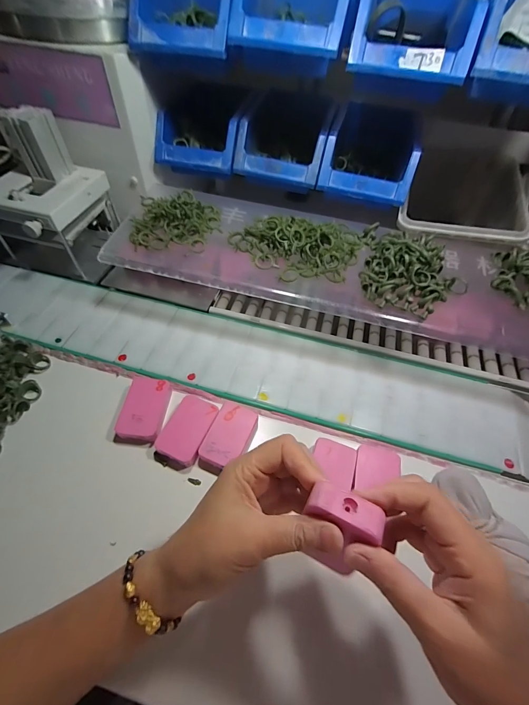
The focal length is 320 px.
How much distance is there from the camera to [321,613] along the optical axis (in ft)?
0.917

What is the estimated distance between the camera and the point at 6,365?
38.1 cm

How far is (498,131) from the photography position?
479 mm

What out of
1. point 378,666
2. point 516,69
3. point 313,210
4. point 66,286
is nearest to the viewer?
point 378,666

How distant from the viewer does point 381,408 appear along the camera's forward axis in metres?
0.389

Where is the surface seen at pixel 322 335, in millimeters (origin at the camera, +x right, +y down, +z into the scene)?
(83, -24, 456)

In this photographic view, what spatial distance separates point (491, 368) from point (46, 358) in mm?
597

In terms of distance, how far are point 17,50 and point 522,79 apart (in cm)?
58.8

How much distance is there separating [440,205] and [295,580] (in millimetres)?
625

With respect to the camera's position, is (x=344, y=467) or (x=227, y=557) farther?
(x=344, y=467)

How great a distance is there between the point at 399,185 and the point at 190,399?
0.387 metres

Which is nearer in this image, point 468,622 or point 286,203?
point 468,622

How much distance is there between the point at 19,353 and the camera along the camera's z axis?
1.327 ft

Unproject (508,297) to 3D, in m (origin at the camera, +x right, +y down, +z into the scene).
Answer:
(0.284, -0.063, 0.373)

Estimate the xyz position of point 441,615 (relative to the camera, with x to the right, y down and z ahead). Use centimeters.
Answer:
(9.3, 13.8, 16.9)

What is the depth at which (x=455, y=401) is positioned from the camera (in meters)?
0.400

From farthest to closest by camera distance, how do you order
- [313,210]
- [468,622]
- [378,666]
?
1. [313,210]
2. [378,666]
3. [468,622]

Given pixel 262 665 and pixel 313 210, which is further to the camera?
pixel 313 210

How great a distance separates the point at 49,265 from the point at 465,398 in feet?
2.141

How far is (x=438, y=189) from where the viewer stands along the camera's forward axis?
564mm

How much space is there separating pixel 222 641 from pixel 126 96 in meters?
0.616

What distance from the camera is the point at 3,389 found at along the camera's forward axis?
36.9cm

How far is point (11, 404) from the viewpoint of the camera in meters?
0.361
